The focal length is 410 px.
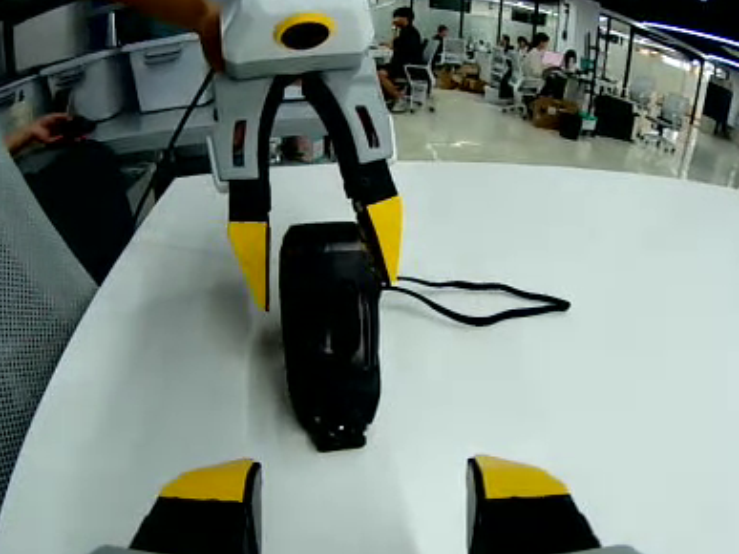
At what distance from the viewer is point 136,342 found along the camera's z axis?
0.771 ft

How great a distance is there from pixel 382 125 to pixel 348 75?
0.115 feet

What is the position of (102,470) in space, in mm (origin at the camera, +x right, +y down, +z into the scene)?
(-136, 100, 155)

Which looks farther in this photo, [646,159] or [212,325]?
[646,159]

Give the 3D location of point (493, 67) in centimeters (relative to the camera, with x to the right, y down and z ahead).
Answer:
(175.2, -293.9, 494.8)

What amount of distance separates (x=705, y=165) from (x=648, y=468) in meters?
5.488

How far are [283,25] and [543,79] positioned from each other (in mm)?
5220

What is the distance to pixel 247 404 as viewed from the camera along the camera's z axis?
204mm

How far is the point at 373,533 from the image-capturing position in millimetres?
147

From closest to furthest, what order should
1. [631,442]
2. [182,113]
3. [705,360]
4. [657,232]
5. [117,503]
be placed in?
[117,503]
[631,442]
[705,360]
[657,232]
[182,113]

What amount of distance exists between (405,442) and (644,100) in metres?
6.135

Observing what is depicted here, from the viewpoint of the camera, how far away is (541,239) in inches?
14.41

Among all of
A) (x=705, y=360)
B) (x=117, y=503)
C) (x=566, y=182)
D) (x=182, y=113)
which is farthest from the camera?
(x=182, y=113)

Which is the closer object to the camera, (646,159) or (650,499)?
(650,499)

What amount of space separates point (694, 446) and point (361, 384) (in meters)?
0.205

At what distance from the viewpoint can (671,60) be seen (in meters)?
4.241

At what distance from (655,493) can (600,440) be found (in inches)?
1.86

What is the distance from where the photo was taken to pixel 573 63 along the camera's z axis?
441.9 cm

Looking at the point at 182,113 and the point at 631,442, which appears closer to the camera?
the point at 631,442

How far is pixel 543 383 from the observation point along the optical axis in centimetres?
21.9

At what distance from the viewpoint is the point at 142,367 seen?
218 millimetres

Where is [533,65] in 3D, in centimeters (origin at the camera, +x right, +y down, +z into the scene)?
(208.1, -266.1, 429.8)

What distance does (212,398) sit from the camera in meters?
0.205
